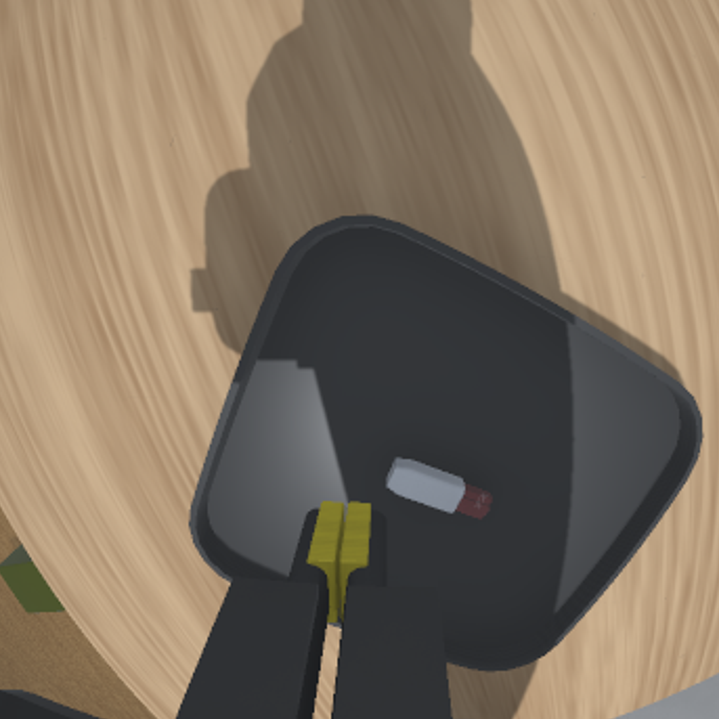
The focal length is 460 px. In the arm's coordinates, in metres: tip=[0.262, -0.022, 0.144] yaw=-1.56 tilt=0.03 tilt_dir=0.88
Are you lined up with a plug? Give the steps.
Plug: at (437, 489)
Going straight down, the gripper lands at: (363, 436)
Gap right in the image ≈ 0.033 m
Gap up in the image ≈ -0.018 m
Image right, in the arm's axes = (cos(yaw), sin(yaw)) = (cos(-1.56), sin(-1.56)) = (0.011, -1.000)
Image up, in the arm's axes = (-sin(yaw), cos(yaw)) = (1.000, 0.011)
Move = gap right × image right + gap up × image up = 0.033 × (0.011, -1.000) + (-0.018) × (1.000, 0.011) = (-0.018, -0.033) m
Target = tip + move = (0.262, -0.022) + (-0.018, -0.033) = (0.244, -0.055) m
Distance to move = √((-0.018)² + (-0.033)²) = 0.038 m
Lined up (within 0.02 m)? 0.038 ≥ 0.02, so no
